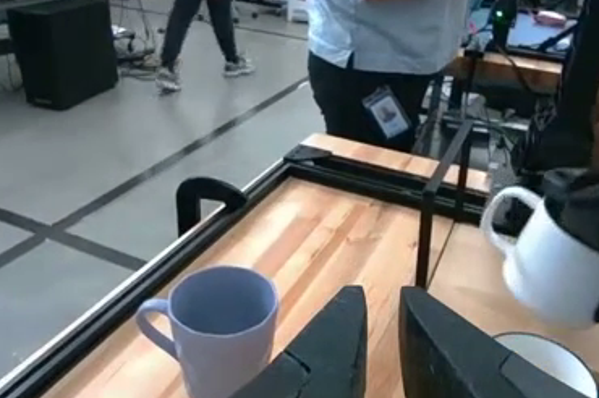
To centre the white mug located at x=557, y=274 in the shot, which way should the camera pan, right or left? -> Right
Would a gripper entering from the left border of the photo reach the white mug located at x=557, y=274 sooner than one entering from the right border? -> No
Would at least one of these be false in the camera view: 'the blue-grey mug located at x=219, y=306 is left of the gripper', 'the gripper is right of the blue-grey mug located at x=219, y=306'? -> No
